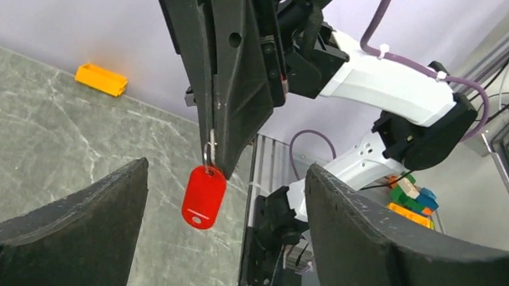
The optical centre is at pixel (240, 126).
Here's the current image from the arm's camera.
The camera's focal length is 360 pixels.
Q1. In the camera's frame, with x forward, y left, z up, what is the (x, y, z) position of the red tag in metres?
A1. (0.202, 0.019, -0.034)

